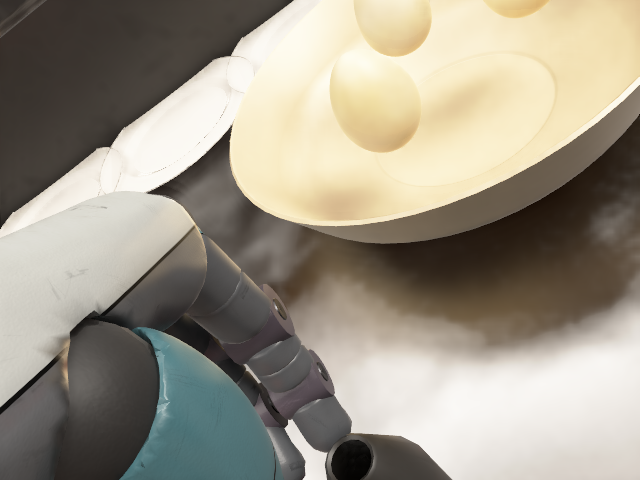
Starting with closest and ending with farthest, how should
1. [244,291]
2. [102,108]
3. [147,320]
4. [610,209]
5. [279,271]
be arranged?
[147,320]
[244,291]
[610,209]
[279,271]
[102,108]

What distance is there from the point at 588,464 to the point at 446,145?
26.9 cm

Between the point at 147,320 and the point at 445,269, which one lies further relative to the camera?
the point at 445,269

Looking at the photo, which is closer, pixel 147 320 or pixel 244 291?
pixel 147 320

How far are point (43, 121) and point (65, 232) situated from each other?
79.8cm

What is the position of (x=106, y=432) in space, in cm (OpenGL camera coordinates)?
(-3.3, -2.9, -8.7)

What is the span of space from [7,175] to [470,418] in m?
0.773

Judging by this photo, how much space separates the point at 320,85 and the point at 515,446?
1.282 feet

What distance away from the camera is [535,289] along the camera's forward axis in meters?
0.356

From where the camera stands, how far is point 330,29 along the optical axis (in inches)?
22.55

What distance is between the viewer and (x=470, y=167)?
1.445ft

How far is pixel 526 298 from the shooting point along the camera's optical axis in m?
0.355

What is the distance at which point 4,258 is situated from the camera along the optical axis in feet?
0.298

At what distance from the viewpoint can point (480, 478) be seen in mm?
305

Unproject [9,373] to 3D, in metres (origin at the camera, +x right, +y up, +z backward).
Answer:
(-0.042, -0.018, -0.077)

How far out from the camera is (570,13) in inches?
18.35

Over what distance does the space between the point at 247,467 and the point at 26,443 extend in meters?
0.042

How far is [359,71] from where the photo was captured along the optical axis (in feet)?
1.188

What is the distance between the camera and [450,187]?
1.421ft

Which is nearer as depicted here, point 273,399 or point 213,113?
point 273,399

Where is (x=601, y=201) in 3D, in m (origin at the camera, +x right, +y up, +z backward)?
(0.183, 0.025, -0.370)

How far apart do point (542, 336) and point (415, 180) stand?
175mm

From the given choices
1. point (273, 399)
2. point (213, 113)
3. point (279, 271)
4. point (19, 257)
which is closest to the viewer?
point (19, 257)
